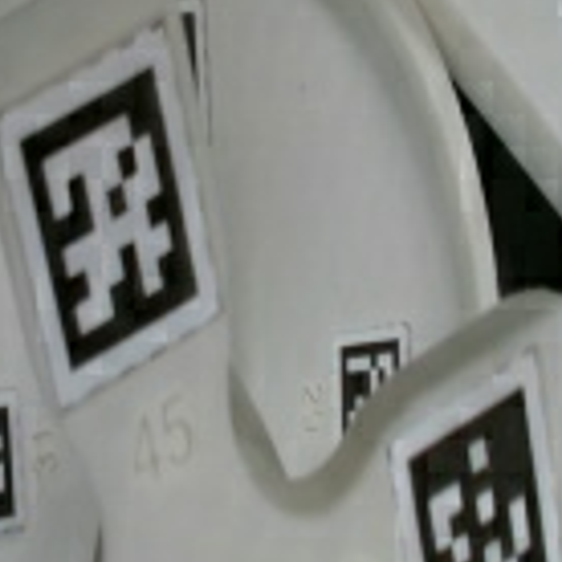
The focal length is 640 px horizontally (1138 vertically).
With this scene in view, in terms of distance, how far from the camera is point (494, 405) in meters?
0.102

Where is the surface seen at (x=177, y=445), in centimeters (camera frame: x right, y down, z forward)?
(-1.5, 1.4, 9.3)

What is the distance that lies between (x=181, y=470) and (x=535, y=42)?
0.463ft

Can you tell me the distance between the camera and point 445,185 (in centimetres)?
20.8

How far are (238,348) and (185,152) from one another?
118 millimetres

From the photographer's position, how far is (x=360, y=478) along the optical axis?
0.099 metres

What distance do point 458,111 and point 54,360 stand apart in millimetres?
146

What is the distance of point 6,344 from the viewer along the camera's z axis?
0.628 ft

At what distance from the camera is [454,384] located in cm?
10.2

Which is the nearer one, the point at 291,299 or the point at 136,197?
the point at 136,197

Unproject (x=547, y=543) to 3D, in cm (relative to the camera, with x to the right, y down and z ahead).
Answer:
(4.3, 2.4, 10.6)

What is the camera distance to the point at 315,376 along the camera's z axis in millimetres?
212

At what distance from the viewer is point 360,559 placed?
9.9cm

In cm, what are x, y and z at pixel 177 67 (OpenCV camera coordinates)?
(-1.4, -1.7, 9.0)

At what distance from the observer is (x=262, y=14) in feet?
0.667

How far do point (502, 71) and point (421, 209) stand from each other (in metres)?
0.035

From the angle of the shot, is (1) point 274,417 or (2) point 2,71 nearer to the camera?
(2) point 2,71

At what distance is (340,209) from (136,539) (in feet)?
0.425

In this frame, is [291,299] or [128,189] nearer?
[128,189]

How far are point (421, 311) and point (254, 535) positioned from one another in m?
0.131

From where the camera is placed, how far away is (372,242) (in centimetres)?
21.3
